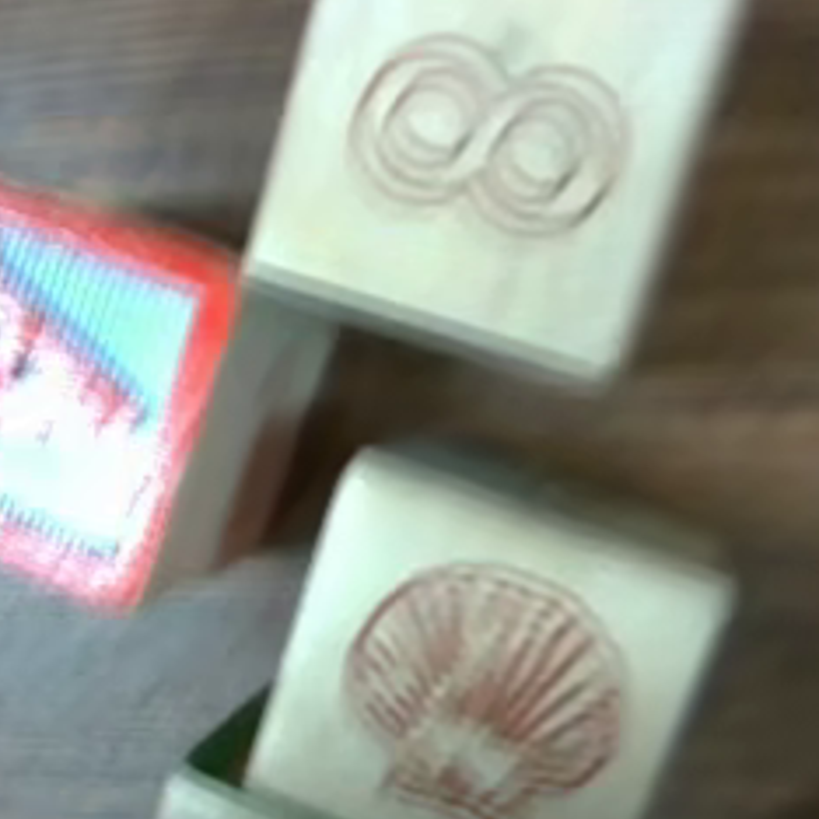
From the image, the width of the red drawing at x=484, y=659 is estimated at 2.2 cm.
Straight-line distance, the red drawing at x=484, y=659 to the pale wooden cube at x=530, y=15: 4.7 cm.
